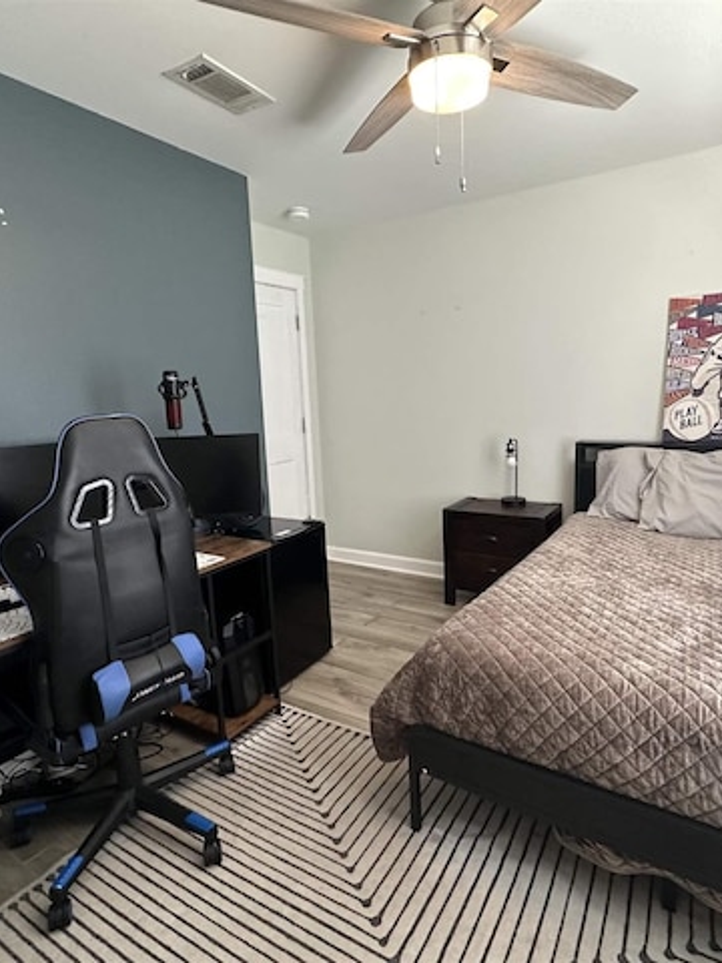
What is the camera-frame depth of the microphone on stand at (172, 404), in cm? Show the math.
Opposite edges: (174, 369), (168, 430)
Actual size across the view ≈ 27.6 cm
Apparent size = √((174 − 168)² + (430 − 369)²) = 61 px
Focal length ≈ 540 px
Distance = focal length × actual size ÷ apparent size = 540 × 27.6 ÷ 61 = 244.3 cm
